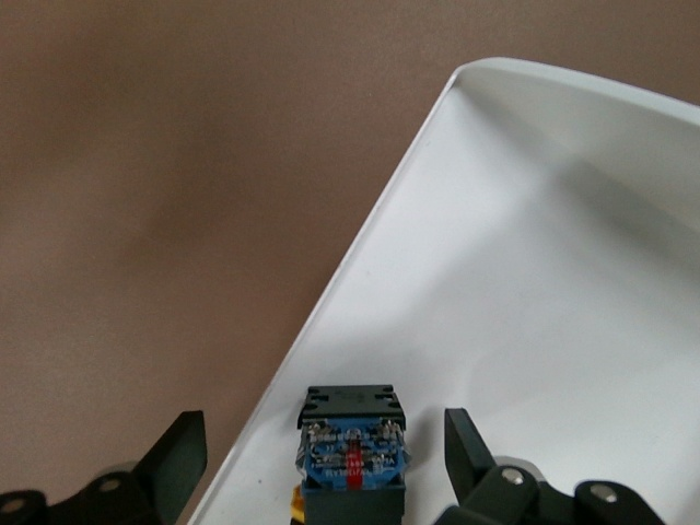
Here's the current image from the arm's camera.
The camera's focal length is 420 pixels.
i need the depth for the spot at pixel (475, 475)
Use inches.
4.5
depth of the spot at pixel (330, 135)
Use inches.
11.6
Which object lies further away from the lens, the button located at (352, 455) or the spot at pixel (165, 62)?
spot at pixel (165, 62)
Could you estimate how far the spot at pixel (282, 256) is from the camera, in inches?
12.0
